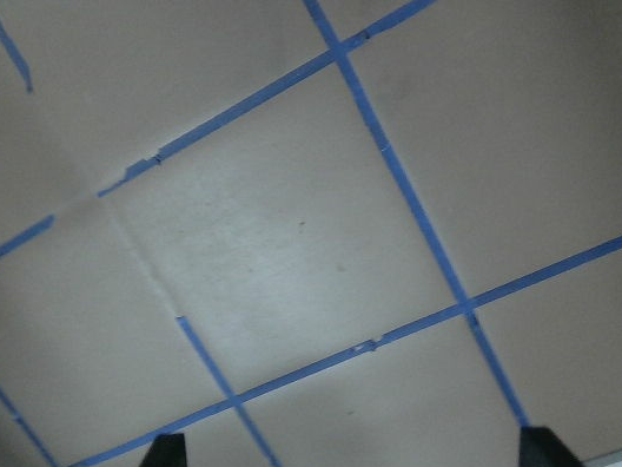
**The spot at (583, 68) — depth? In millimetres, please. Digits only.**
413

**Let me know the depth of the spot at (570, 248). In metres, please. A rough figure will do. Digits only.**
0.45

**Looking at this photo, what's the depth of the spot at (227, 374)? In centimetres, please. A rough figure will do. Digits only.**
54

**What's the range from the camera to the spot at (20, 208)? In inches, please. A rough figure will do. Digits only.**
20

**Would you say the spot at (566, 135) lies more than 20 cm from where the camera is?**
yes

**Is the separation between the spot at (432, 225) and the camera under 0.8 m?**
yes

